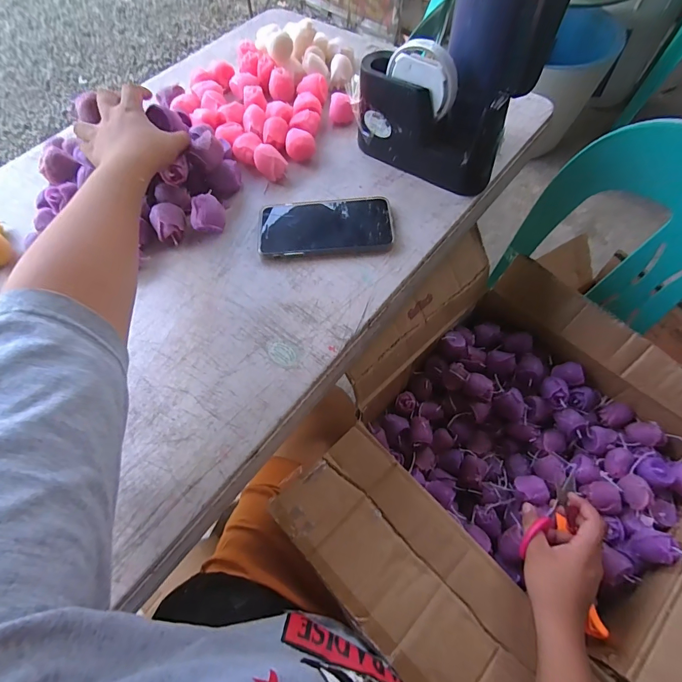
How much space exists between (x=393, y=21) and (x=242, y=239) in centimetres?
156.0

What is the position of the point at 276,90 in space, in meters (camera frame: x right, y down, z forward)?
(-0.097, -0.378, 0.570)

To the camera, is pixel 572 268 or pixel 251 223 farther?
pixel 572 268

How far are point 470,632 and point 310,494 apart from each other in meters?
0.221

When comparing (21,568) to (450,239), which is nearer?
(21,568)

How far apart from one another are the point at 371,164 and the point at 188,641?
518 mm

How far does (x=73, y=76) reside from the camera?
6.090 ft

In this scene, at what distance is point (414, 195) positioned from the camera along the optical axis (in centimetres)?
47.6

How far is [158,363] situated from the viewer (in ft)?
1.255

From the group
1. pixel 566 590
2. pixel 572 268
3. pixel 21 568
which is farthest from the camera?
pixel 572 268

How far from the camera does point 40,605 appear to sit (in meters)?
0.145

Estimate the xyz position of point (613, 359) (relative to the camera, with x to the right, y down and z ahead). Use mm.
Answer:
(388, 26, 536)

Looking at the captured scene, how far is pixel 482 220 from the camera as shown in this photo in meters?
1.430

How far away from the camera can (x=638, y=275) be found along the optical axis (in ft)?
1.874

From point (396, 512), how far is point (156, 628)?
304mm

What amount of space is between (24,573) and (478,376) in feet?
1.772

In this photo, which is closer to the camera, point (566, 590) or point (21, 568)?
point (21, 568)

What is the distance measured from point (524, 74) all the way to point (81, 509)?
0.502 metres

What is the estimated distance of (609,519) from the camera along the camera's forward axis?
1.605ft

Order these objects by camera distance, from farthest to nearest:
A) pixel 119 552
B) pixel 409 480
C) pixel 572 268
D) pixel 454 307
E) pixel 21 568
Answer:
pixel 572 268 > pixel 454 307 > pixel 409 480 > pixel 119 552 > pixel 21 568

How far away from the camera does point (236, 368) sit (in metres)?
0.377

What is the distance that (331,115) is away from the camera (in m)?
0.541

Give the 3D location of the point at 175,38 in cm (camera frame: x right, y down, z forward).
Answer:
(-88.6, -161.7, 201.3)
